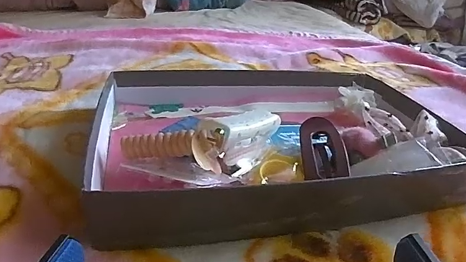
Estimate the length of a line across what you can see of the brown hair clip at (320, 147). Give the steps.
Real span ≈ 3.4 cm
Edges: (300, 150), (345, 145)
Span in pixels = √((345 − 300)² + (150 − 145)²) = 45 px
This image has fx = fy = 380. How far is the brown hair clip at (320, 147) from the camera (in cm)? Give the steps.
Depth = focal length × real span ÷ span in pixels = 380 × 3.4 ÷ 45 = 28.7 cm
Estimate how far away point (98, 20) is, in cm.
102.1
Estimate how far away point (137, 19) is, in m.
1.045
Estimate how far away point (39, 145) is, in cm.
29.7
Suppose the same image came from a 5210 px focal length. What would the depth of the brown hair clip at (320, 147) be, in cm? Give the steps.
Depth = focal length × real span ÷ span in pixels = 5210 × 3.4 ÷ 45 = 393.6 cm
